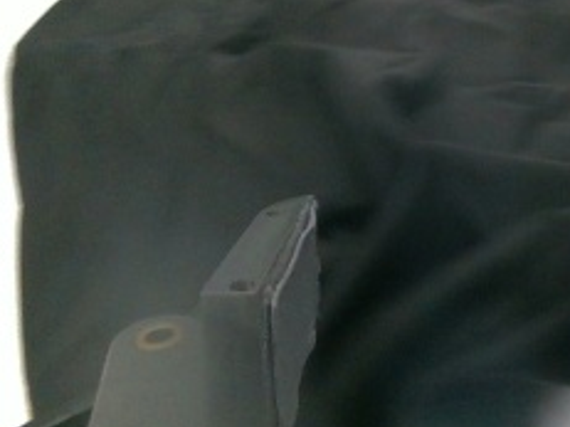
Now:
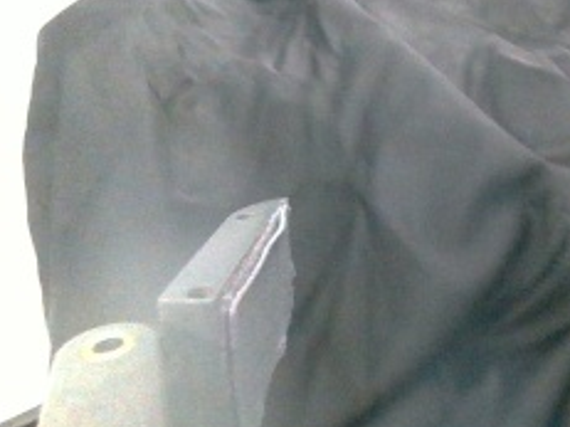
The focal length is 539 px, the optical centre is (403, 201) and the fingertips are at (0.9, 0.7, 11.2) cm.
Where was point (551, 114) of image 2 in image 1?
[497, 60]
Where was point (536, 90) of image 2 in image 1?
[484, 41]
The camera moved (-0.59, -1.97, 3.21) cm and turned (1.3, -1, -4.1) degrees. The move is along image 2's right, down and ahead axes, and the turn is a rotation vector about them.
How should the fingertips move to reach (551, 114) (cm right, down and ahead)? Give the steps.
Match in image 1: (497, 60)
Lens distortion: small
Corrected for the turn = (497, 60) rotated by (-1.3, 1, 4.1) degrees = (516, 80)
Parallax in x = 516 - 551 = -35 px
Pixels from centre = 516 - 403 = 113 px
Depth = (focal length * move right - pixels from centre * move ahead) / parallax = (539 * (-0.59) - 113 * 3.21) / (-35) = (-318.01 - 362.73) / (-35) = -680.74 / (-35) = 19.4 cm
Right of the camera = (x - centre x) * depth / focal length = (551 - 403) * 19.4 / 539 = 5.3 cm
Down from the camera = (y - centre y) * depth / focal length = (114 - 201) * 19.4 / 539 = -3.1 cm
From the fingertips = (right, down, depth) - fingertips = (5.3, -3.1, 19.4) - (0.9, 0.7, 11.2) = (4.4, -3.8, 8.2) cm
Would closing now pinch that exact spot? no
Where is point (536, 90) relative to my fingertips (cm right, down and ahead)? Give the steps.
Match in image 1: (484, 41)
Lens distortion: small
Corrected for the turn = (484, 41) rotated by (-1.3, 1, 4.1) degrees = (504, 60)
Parallax in x = 504 - 536 = -32 px
Pixels from centre = 504 - 403 = 101 px
Depth = (focal length * move right - pixels from centre * move ahead) / parallax = (539 * (-0.59) - 101 * 3.21) / (-32) = (-318.01 - 324.21) / (-32) = -642.22 / (-32) = 20.1 cm
Right of the camera = (x - centre x) * depth / focal length = (536 - 403) * 20.1 / 539 = 5.0 cm
Down from the camera = (y - centre y) * depth / focal length = (90 - 201) * 20.1 / 539 = -4.1 cm
From the fingertips = (right, down, depth) - fingertips = (5.0, -4.1, 20.1) - (0.9, 0.7, 11.2) = (4.1, -4.8, 8.9) cm
Would closing now pinch that exact spot? no
